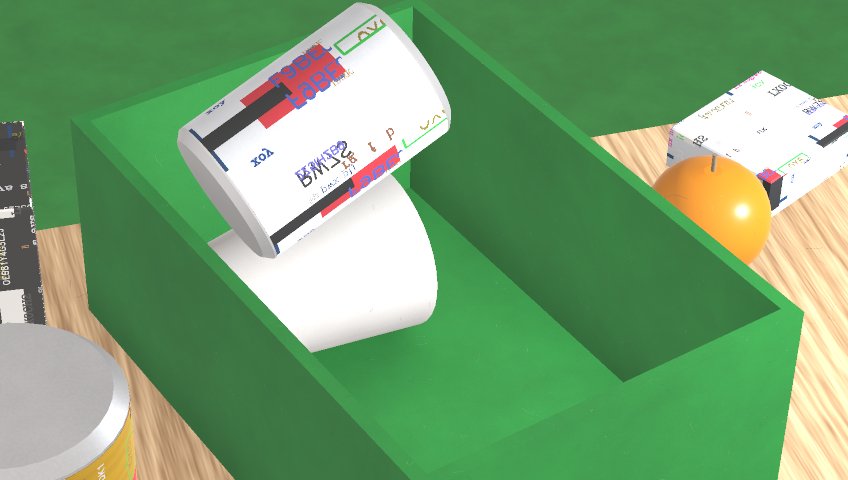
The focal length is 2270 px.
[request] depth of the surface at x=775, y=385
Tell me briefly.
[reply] Close to 100.3 cm.
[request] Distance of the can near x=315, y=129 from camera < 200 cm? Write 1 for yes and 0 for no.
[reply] 1
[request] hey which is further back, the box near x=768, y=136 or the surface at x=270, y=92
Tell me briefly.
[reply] It would be the box near x=768, y=136.
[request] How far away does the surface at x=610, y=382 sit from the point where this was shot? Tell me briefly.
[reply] Approximately 112.1 cm.
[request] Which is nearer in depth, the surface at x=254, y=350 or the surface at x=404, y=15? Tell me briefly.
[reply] the surface at x=254, y=350
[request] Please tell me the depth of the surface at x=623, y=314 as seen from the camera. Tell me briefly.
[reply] It's about 109.8 cm away.
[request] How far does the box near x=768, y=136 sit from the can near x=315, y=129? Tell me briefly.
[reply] Somewhere around 32.5 cm.
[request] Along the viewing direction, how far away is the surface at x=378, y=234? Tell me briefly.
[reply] The surface at x=378, y=234 sits about 108.7 cm away.
